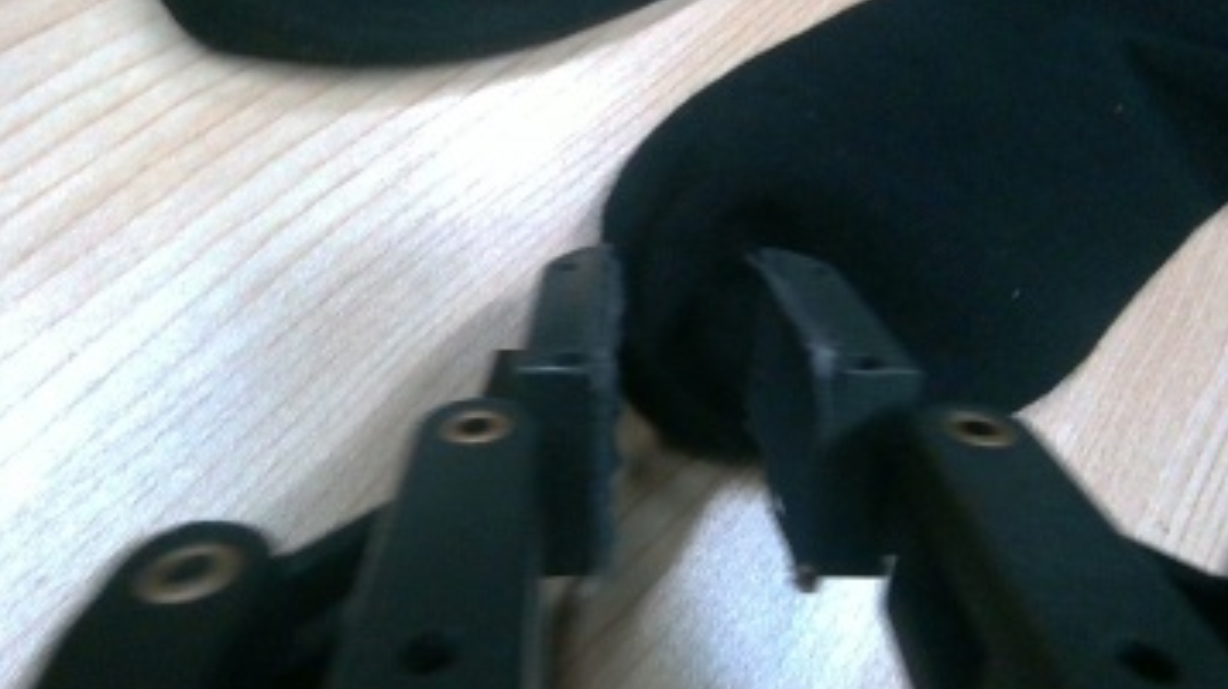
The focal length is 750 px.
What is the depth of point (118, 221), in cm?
10.6
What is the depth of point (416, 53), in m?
0.129
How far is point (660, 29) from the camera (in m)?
0.146
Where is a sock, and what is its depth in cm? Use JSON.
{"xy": [986, 142], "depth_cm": 14.7}
